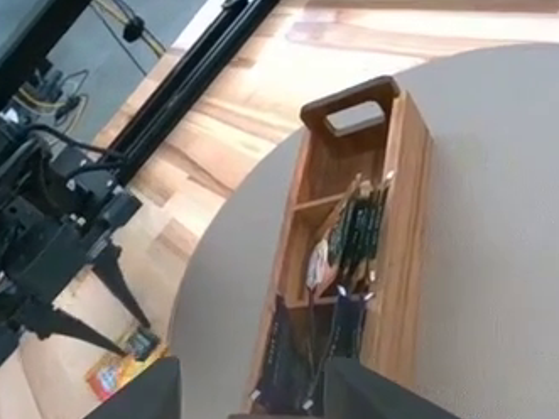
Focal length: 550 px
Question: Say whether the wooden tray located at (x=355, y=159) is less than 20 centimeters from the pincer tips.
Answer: nope

